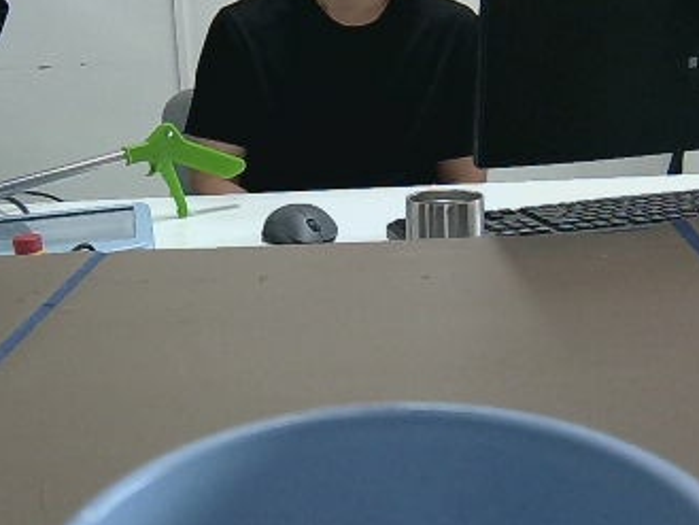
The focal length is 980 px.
The real-world distance between the spot at pixel (366,211) and the spot at pixel (353,90) is approximately 14 inches.
Straight-line distance, the spot at pixel (185,494) to the spot at pixel (608,154): 27 inches.
Going straight from the spot at pixel (345,385) to the spot at pixel (504,98) covers 14 inches.
The camera sees the spot at pixel (366,211) at a depth of 49 inches.
